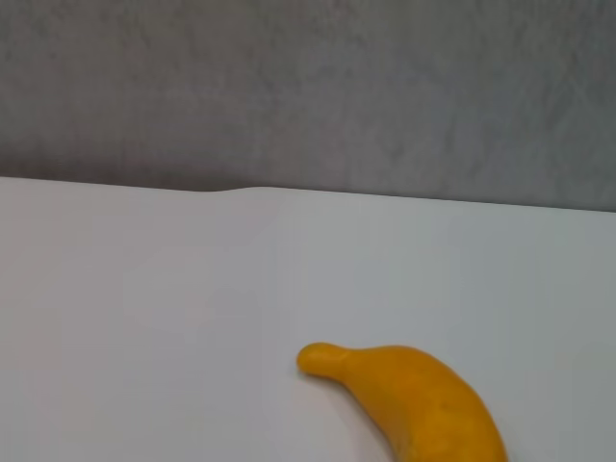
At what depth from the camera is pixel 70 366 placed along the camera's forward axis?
1.002 feet

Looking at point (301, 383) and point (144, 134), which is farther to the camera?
point (144, 134)

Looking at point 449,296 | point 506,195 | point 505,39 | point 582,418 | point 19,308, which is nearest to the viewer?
point 582,418

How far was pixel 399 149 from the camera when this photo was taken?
1.620 feet

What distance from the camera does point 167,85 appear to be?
489 mm

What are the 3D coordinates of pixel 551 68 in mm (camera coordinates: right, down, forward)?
(182, -126, 453)

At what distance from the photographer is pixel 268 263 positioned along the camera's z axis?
1.369ft

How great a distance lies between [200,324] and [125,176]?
23.8 cm

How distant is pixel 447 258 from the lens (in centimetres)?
43.6

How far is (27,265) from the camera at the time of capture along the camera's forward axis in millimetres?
395

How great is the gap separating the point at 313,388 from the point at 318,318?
0.06 meters

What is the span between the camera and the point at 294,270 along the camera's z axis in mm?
410

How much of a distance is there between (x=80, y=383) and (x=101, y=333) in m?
0.04

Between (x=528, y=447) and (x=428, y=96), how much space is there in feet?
0.94

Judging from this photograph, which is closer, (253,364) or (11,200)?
(253,364)

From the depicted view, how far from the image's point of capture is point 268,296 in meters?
0.38

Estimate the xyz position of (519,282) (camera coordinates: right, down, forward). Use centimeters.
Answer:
(14.4, 3.5, 41.3)

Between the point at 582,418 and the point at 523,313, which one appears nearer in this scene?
the point at 582,418

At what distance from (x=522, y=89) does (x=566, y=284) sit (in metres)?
0.16

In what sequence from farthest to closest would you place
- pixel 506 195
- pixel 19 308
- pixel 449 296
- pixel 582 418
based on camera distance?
pixel 506 195, pixel 449 296, pixel 19 308, pixel 582 418

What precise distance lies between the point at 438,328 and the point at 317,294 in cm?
8.1

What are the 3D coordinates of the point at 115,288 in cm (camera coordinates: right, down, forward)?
(-12.8, 3.6, 37.7)

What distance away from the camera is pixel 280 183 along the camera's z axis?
523mm
